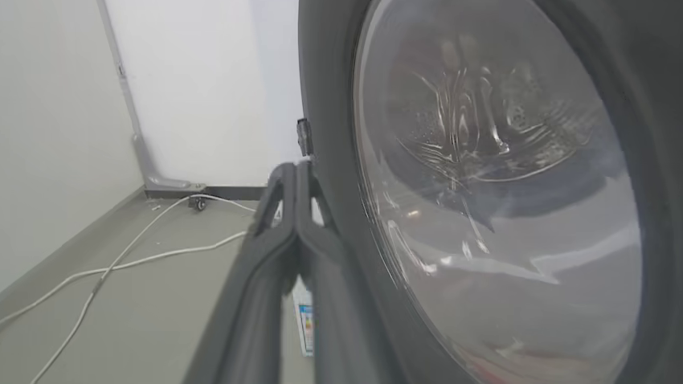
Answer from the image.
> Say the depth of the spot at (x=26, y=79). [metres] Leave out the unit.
0.86
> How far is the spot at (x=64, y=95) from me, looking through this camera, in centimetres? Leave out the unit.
97
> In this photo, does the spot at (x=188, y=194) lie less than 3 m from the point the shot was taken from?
Yes.
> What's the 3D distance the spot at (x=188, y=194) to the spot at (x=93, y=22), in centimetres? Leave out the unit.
60
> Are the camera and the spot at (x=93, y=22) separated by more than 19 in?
Yes.
